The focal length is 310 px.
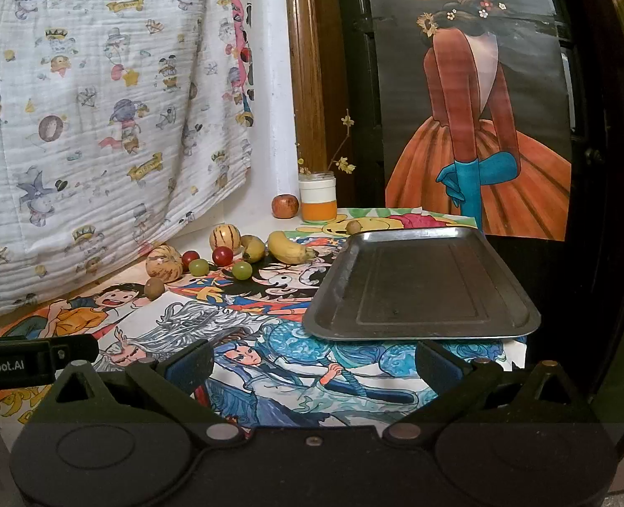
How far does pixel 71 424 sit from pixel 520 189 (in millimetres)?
995

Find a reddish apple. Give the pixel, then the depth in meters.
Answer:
(285, 206), 0.741 meters

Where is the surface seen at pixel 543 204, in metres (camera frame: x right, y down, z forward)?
(0.686, -0.153, 0.733)

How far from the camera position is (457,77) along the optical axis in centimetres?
72.8

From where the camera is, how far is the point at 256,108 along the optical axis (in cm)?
71.1

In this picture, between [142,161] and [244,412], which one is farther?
[142,161]

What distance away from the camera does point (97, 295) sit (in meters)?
0.351

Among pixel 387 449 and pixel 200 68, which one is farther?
pixel 200 68

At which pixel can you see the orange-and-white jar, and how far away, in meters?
(318,201), 0.673 meters

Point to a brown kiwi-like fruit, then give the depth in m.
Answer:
(154, 288), 0.337 m

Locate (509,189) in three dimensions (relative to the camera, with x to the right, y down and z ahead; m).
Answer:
(0.576, -0.194, 0.767)

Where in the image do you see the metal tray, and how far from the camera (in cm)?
[419,284], 32.8 cm

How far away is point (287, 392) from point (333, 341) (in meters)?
0.069

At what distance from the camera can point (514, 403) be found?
5.5cm

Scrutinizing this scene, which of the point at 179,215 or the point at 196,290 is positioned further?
the point at 179,215

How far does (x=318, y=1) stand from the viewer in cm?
64.6

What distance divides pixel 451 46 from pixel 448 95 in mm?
163

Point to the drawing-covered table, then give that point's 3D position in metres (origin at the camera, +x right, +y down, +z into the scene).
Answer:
[186,313], at (-0.129, 0.060, 0.298)

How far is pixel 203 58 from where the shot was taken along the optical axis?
506 mm

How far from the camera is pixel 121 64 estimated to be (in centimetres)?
33.4

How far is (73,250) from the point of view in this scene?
31.7cm

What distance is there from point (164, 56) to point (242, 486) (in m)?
0.562
